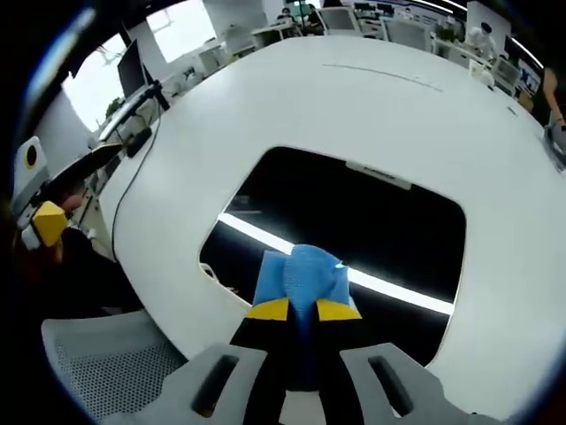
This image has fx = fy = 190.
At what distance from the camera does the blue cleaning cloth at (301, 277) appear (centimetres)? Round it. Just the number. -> 11
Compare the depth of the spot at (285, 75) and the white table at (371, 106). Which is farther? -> spot at (285, 75)
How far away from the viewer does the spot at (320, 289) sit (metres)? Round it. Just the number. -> 0.11
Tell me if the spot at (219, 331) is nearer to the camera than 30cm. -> Yes
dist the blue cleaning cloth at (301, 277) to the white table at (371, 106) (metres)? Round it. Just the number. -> 0.26
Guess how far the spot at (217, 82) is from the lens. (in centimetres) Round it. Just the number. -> 43
